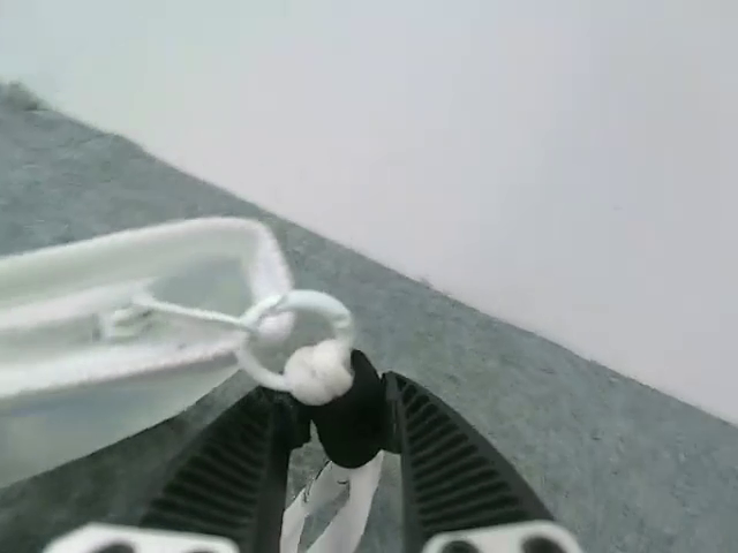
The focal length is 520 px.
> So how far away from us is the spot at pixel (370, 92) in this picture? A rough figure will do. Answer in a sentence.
The distance from the camera to the spot at pixel (370, 92) comes out to 371 mm.
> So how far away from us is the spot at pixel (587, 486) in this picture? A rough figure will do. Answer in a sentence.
The distance from the camera to the spot at pixel (587, 486) comes out to 337 mm.
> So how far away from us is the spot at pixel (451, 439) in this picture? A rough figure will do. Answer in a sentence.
The distance from the camera to the spot at pixel (451, 439) comes out to 100 mm.
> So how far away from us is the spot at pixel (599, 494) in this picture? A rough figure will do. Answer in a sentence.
The distance from the camera to the spot at pixel (599, 494) comes out to 335 mm.
